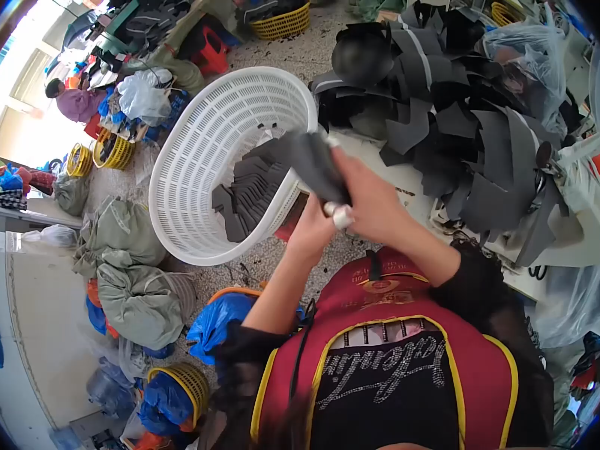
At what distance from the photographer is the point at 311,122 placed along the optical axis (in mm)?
505

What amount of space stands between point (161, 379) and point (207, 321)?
0.838 m

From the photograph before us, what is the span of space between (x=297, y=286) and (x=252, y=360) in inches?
5.54

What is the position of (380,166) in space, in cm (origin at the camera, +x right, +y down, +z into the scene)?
(21.6, -15.8, 58.2)

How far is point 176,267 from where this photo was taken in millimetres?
1400

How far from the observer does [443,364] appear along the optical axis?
0.157 meters

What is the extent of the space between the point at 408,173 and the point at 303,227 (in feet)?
1.317

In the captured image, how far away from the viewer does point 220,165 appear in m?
0.829

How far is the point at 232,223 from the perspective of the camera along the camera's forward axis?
78.6 centimetres

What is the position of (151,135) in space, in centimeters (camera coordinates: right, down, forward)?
(-134.6, -82.0, 166.5)

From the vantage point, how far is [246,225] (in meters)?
0.773

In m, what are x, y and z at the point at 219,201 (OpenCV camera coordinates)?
(-0.290, -0.086, 0.792)

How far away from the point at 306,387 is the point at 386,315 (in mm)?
121

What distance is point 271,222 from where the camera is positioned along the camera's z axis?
1.670 ft

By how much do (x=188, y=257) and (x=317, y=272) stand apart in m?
0.847

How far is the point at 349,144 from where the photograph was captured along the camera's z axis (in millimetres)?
594

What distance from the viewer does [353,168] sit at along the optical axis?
0.266m
